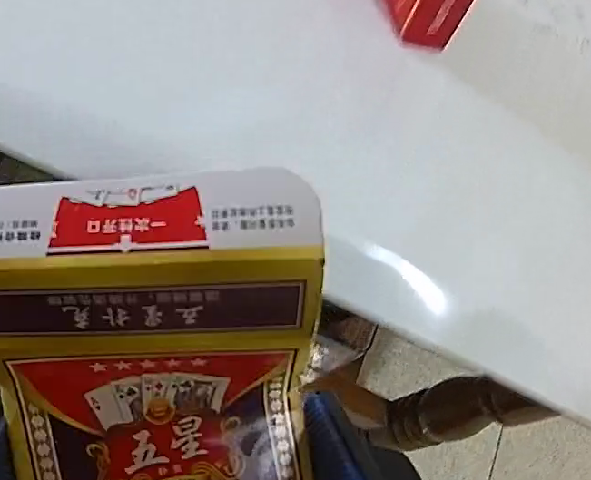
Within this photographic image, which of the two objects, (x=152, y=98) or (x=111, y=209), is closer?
(x=111, y=209)

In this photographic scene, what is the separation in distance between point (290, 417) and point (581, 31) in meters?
0.314

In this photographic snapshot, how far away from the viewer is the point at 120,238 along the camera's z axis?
7.9 centimetres

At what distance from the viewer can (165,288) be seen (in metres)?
0.081

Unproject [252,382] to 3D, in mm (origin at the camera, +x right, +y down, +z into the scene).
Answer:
(-8, 27, 105)

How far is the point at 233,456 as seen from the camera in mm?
104

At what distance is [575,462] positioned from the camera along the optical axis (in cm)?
76.8

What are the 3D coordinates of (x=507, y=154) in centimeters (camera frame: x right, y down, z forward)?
(9.3, -3.7, 22.9)

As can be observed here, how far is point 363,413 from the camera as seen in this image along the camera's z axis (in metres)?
0.529

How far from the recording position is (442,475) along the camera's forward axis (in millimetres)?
701

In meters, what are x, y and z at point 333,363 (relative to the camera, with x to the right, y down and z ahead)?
(0.037, 0.111, 0.503)

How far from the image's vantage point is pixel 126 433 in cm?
9.9

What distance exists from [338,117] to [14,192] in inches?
5.88

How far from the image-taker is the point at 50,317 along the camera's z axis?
0.272 feet

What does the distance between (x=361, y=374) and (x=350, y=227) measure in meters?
0.565

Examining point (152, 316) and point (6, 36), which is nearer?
point (152, 316)

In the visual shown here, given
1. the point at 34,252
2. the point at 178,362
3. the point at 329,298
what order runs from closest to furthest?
the point at 34,252 < the point at 178,362 < the point at 329,298

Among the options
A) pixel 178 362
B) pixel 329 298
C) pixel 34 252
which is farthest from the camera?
pixel 329 298

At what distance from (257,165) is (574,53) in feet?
0.715

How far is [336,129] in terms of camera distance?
208 mm

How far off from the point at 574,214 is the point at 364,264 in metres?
0.110

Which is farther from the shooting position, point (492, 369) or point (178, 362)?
point (492, 369)
